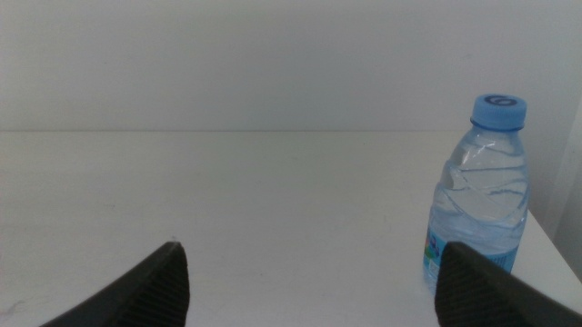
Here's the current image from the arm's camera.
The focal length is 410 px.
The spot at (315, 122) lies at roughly 64 cm from the camera.
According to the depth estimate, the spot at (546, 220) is 67 cm from the camera.
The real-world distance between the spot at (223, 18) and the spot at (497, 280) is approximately 55 cm.
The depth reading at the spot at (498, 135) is 26 cm.
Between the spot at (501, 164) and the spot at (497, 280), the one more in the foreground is the spot at (497, 280).
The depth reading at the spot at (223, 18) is 57 cm.
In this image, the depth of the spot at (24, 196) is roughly 46 cm.
